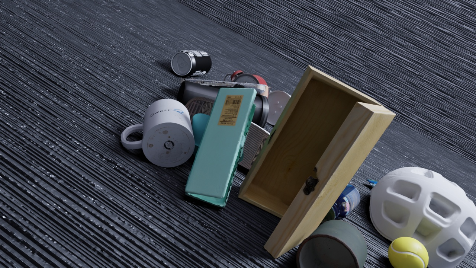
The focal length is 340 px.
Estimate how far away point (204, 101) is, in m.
0.777
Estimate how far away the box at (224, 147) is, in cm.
52.7
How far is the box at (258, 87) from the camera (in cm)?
90.5
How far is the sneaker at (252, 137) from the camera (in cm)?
72.7
